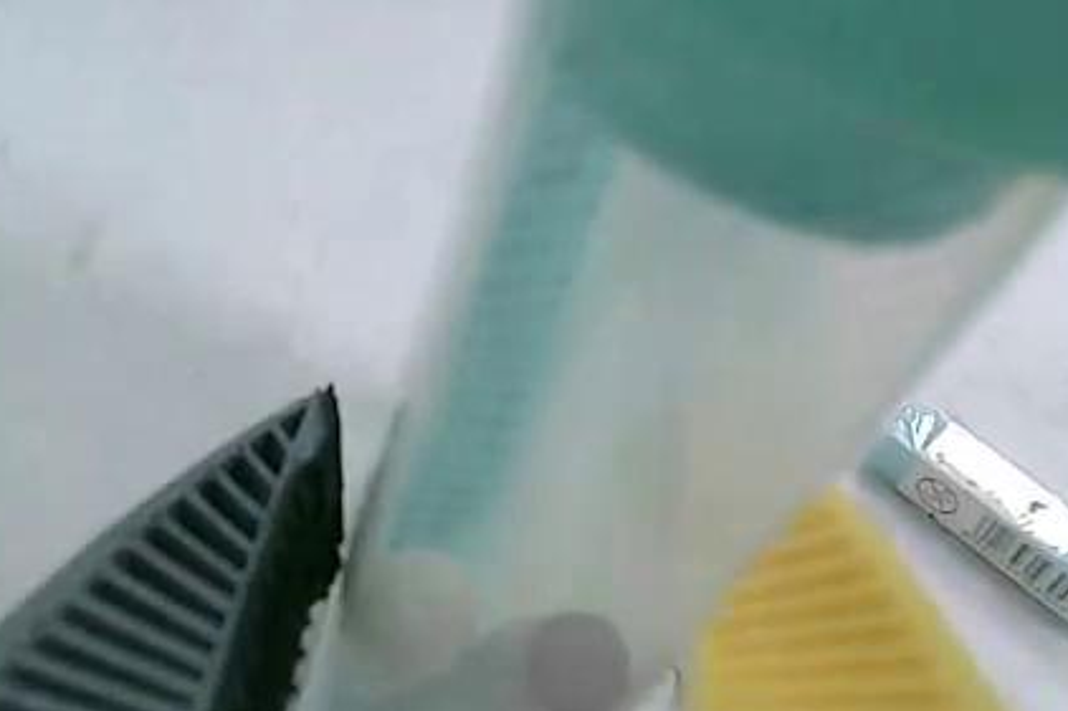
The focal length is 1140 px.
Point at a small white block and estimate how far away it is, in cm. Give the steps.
Pixel: (1005, 522)
Endpoints: (980, 558), (1035, 482)
Size in the image = √((1035 - 980)² + (558 - 482)²) = 94 px
Physical size ≈ 2.2 cm
Distance from the camera = focal length × physical size / size in the image = 1140 × 2.2 / 94 = 26.7 cm
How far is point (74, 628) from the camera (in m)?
0.092
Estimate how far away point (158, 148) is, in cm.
33.9
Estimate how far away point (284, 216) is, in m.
0.322
